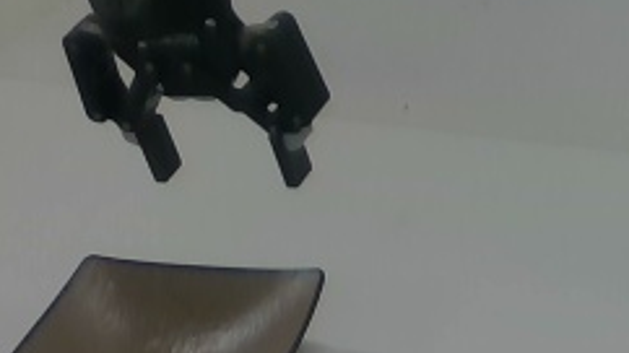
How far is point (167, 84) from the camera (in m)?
0.886
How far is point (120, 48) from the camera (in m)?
0.882
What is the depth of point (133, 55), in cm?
88.2
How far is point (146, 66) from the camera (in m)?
0.871
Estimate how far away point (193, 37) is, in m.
0.856
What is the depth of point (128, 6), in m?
0.824
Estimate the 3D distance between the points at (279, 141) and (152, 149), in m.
0.093
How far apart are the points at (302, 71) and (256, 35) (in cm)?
3.3
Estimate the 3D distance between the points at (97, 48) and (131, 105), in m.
0.038
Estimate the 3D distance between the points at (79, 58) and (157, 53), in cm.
5.5
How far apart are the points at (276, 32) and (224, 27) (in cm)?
3.0
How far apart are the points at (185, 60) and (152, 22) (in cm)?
3.6
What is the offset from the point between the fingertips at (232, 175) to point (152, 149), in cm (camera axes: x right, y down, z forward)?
-4.7, -1.5, 0.0
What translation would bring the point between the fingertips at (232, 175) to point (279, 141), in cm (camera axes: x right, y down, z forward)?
3.3, -1.8, -4.7
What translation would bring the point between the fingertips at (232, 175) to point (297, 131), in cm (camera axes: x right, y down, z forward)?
4.3, -2.4, -4.4
